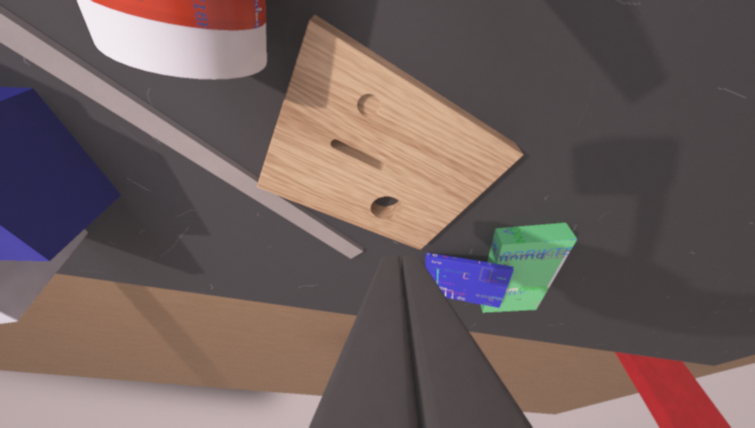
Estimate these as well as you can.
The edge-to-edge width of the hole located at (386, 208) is 22 mm.
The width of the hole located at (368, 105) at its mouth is 12 mm.
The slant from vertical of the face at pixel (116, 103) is 90 deg.
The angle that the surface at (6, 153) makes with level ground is 90 deg.
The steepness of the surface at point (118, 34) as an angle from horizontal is 12 deg.
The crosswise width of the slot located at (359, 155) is 6 mm.
